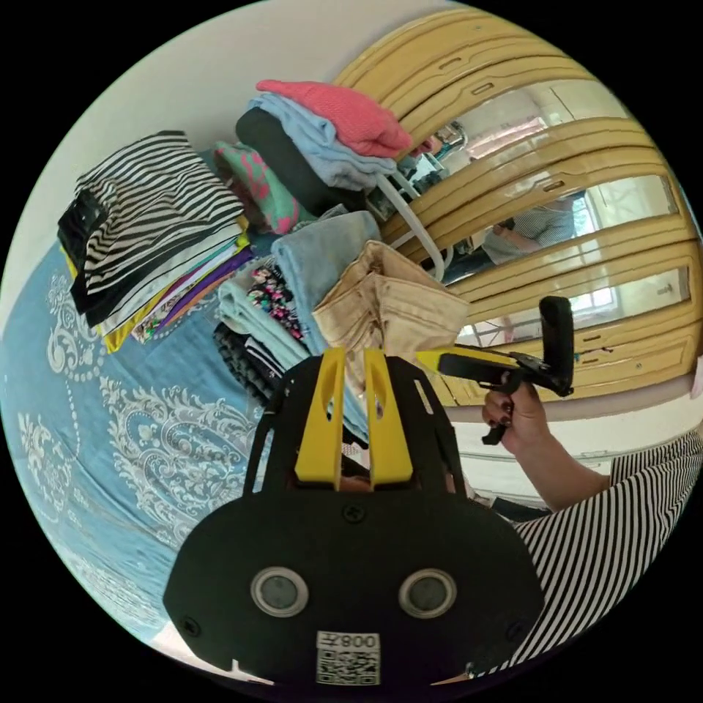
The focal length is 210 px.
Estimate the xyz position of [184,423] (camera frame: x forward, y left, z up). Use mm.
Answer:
(557, 603, -233)

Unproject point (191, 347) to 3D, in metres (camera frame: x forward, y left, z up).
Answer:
(0.579, 0.563, 0.035)

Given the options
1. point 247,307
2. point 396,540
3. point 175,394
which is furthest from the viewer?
point 175,394

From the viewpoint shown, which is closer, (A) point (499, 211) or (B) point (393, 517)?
(B) point (393, 517)

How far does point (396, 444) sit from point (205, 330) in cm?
76.4

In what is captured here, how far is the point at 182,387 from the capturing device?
56.1 cm

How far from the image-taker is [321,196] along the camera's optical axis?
548 mm

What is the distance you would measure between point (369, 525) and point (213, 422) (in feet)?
2.58

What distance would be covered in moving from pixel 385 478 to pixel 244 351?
23.94 inches

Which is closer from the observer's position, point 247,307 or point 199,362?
point 247,307

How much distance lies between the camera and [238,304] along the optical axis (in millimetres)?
332

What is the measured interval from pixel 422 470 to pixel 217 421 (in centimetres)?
78.4

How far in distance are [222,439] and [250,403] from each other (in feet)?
0.58

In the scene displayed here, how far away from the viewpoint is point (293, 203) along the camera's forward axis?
536 millimetres

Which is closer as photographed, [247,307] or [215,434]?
[247,307]

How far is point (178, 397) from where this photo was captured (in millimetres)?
551

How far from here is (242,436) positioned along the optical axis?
667 millimetres

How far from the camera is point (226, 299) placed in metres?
0.34

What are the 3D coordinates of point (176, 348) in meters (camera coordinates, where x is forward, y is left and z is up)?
(0.550, 0.614, 0.032)

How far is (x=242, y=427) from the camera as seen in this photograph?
2.195ft

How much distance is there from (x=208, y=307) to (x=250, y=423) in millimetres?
444

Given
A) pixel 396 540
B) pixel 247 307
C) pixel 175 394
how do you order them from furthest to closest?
pixel 175 394 > pixel 247 307 > pixel 396 540

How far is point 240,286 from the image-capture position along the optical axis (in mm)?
312
